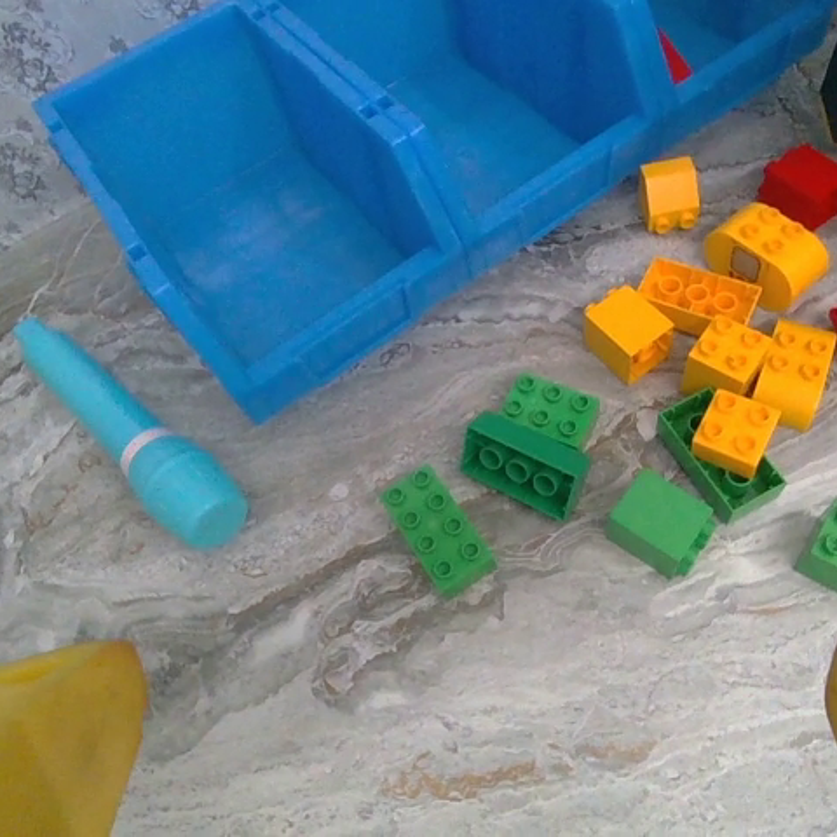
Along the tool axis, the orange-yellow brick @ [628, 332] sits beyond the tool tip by 28.9 cm.
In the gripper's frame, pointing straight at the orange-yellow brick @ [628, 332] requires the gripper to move down.
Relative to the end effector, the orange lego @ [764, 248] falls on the right.
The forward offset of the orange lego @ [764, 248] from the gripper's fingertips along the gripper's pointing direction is 31.5 cm.
